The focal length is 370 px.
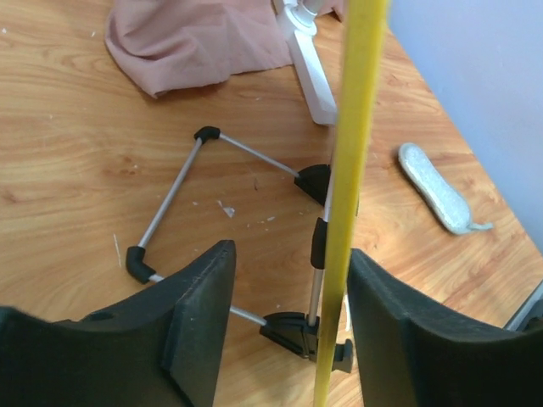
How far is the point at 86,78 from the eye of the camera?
0.293m

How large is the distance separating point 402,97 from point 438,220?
10.61 inches

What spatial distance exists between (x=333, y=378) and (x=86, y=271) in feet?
0.626

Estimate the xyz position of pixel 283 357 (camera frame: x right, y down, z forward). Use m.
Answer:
(0.009, 0.112, 0.264)

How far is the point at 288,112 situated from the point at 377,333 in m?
0.364

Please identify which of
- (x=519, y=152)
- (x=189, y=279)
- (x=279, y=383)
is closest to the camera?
(x=189, y=279)

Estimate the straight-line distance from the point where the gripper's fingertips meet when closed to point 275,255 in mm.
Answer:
160

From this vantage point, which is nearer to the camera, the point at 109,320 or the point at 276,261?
the point at 109,320

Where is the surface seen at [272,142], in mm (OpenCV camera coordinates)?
(2, -64, 381)

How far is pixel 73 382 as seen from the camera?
1.82 inches

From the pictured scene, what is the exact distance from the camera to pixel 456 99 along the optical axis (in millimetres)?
808

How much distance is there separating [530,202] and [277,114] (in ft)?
2.056

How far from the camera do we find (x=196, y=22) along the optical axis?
352mm

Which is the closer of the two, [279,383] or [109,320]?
[109,320]

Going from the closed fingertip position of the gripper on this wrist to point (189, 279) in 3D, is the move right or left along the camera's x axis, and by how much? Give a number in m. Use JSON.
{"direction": "left", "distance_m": 0.030}

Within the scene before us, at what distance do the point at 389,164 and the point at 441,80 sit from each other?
1.522ft

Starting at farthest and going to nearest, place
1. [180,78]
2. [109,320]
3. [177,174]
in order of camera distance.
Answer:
[180,78]
[177,174]
[109,320]

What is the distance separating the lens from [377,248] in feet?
1.275

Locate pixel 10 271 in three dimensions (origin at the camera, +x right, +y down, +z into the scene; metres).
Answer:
(-0.140, 0.037, 0.202)

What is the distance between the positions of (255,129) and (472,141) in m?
0.628

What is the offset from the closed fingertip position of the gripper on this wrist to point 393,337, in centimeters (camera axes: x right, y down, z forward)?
(1.8, 0.8, -7.5)

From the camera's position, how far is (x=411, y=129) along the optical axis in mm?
603

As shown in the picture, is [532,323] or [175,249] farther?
[532,323]

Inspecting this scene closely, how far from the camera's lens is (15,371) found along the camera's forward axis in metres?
0.037

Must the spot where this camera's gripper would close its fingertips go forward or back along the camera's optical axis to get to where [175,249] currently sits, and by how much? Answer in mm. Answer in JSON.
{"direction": "forward", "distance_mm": 112}

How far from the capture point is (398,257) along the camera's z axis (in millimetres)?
401

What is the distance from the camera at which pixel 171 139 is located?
309 mm
